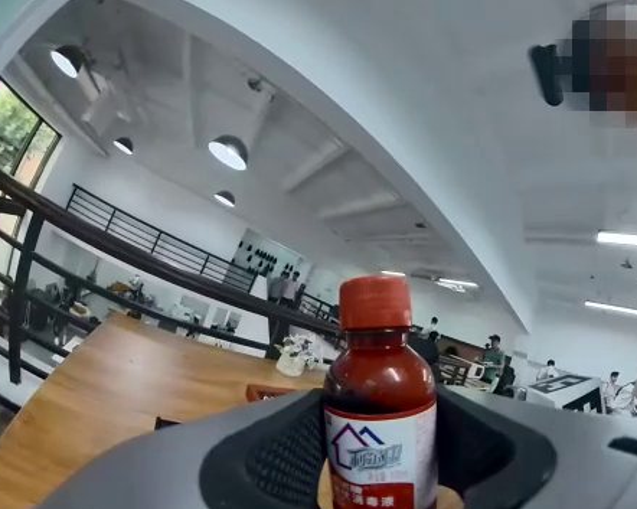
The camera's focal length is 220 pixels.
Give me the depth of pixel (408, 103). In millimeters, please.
The camera is separated from pixel (408, 103) by 1525 millimetres.
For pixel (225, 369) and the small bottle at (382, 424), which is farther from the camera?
Of pixel (225, 369) and the small bottle at (382, 424), the one farther from the camera is pixel (225, 369).
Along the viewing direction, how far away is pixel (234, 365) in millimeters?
Measured from the camera, pixel (234, 365) is 758 millimetres away.
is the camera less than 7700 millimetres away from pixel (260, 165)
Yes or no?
yes
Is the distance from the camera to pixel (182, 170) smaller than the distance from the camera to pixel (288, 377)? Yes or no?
no
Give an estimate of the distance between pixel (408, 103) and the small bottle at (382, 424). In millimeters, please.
Pixel (408, 103) and the small bottle at (382, 424) are 2092 millimetres apart.
